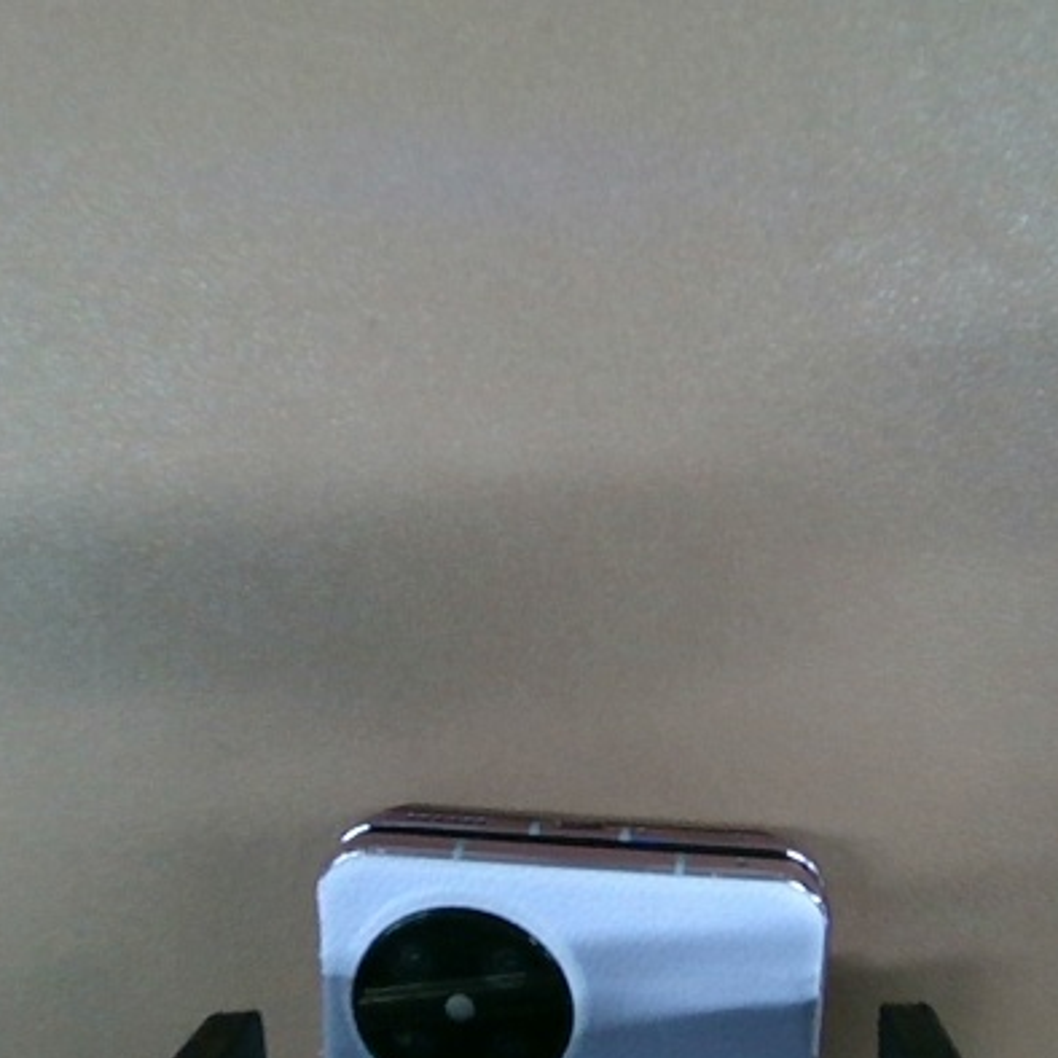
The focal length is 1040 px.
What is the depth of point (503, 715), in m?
0.155
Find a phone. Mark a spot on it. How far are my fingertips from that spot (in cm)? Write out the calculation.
Where the fingertips would meet: pixel (574, 1027), depth ≈ 16.4 cm
Phone: pixel (573, 1005), depth ≈ 14.5 cm
Ahead = object depth - fingertip depth = 14.5 - 16.4 = -1.9 cm
Right of the fingertips ≈ 0.1 cm
Down from the fingertips ≈ -1.0 cm
Straight-line distance = √(ahead² + right² + down²) = √((-1.9)² + 0.1² + (-1.0)²) = 2.1 cm
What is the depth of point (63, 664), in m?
0.158
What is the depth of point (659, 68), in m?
0.134
